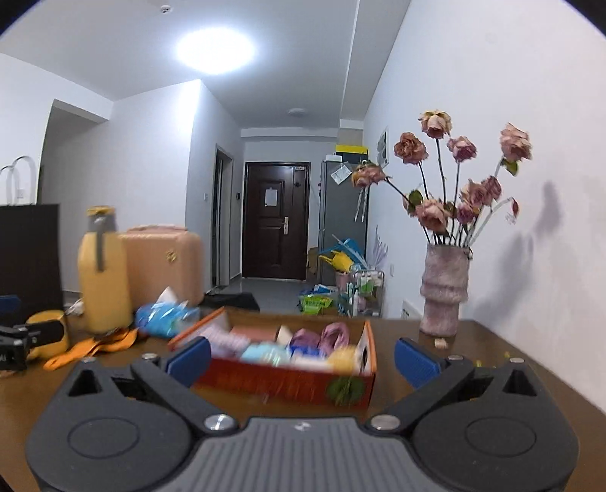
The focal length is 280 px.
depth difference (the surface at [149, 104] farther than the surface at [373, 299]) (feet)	1.7
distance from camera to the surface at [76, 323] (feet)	1.9
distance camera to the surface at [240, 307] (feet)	4.5
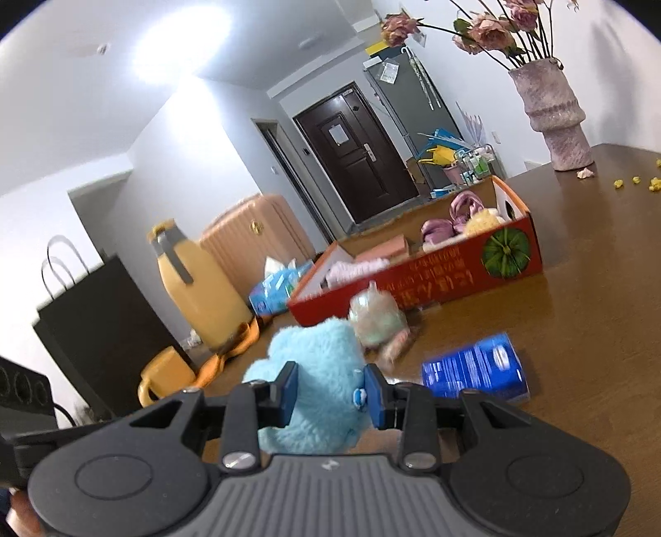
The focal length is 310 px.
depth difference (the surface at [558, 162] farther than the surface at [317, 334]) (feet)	1.0
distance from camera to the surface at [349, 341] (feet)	0.5
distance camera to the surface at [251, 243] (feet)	2.3
